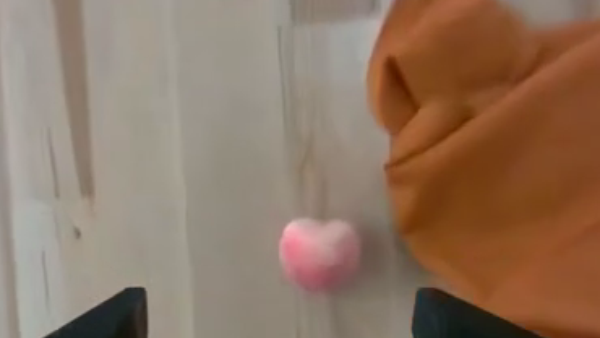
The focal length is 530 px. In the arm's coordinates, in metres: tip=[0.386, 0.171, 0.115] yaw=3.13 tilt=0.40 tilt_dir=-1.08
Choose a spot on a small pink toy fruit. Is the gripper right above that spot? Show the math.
Small pink toy fruit: at (321, 246)
Spot straight below the gripper: (320, 271)
Gap right in the image ≈ 0.000 m
Gap up in the image ≈ 0.010 m
Image right, in the arm's axes = (cos(yaw), sin(yaw)) = (cos(3.13), sin(3.13)) = (-1.000, 0.012)
Image up, in the arm's axes = (-sin(yaw), cos(yaw)) = (-0.012, -1.000)
Move = gap right × image right + gap up × image up = 0.000 × (-1.000, 0.012) + 0.010 × (-0.012, -1.000) = (0.000, -0.010) m
Goal = tip + move = (0.386, 0.171) + (0.000, -0.010) = (0.386, 0.161) m
Distance to move = √(0.000² + (-0.010)²) = 0.010 m
Lined up (within 0.02 m)? 0.010 < 0.02, so yes
